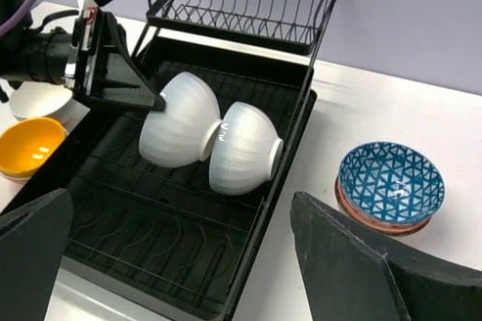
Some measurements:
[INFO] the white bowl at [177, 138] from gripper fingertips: 27 centimeters.
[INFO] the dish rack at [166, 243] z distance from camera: 50 centimeters.
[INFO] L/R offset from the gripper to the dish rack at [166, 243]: 3 centimeters left.
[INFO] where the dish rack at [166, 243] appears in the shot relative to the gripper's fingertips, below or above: Below.
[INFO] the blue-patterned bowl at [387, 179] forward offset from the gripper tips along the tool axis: 22 centimeters.
